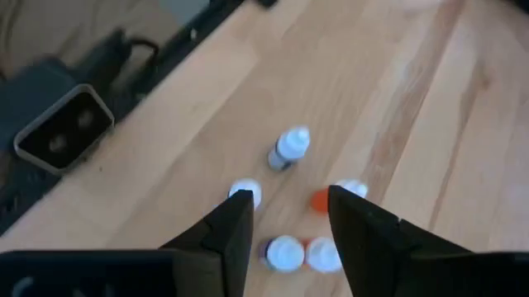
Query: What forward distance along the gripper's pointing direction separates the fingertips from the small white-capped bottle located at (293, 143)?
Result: approximately 5.1 centimetres
